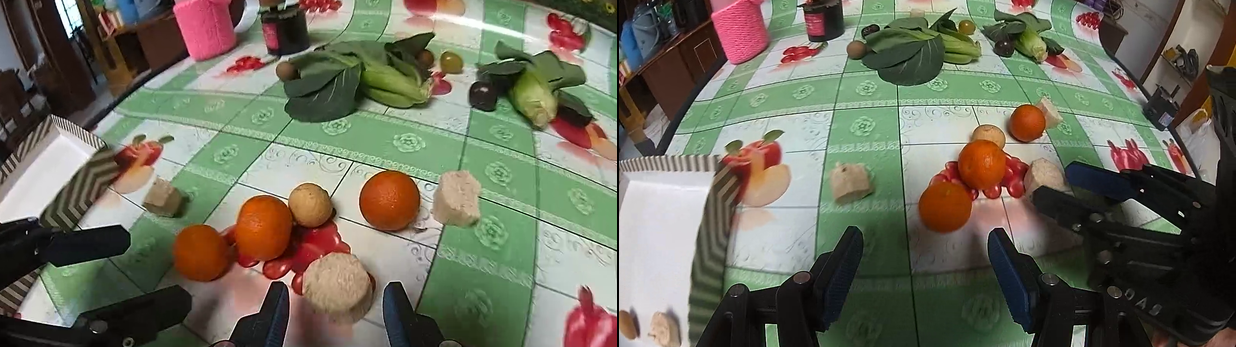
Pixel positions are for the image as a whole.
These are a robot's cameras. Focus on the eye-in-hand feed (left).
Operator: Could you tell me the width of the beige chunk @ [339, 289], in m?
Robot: Something like 0.029 m.
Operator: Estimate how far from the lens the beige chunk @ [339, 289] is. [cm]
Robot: 12.4 cm or so.
